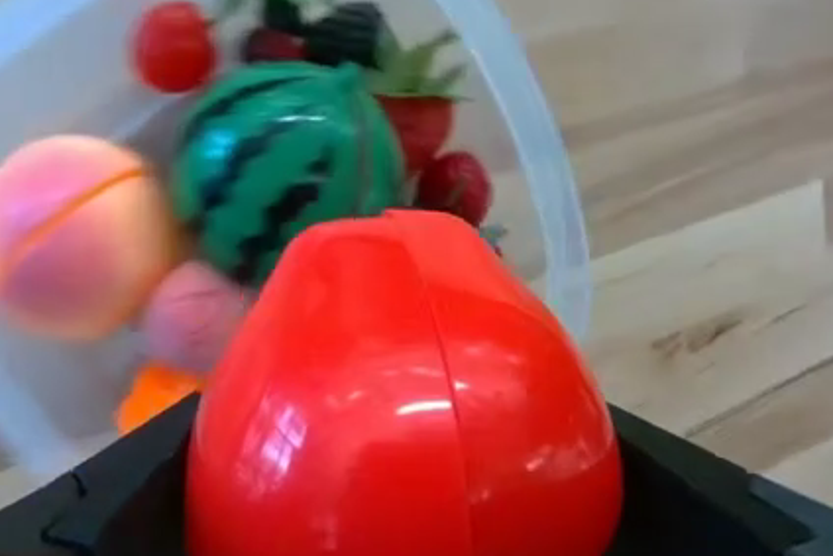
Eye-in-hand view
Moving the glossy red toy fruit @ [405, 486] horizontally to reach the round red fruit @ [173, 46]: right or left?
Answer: left
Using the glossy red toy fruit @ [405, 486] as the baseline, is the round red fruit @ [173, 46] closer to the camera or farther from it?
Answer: farther
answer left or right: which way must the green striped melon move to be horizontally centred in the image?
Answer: right
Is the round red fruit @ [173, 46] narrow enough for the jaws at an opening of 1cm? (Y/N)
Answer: N
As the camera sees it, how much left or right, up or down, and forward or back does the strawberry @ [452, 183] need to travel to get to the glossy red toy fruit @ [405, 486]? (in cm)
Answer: left: 3.0cm, down: 6.3cm and back: 14.7cm
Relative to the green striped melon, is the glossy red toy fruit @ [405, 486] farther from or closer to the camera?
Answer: closer
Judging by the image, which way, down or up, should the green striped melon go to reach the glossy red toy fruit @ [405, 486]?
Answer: down
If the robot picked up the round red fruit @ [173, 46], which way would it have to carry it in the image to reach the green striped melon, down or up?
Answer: down
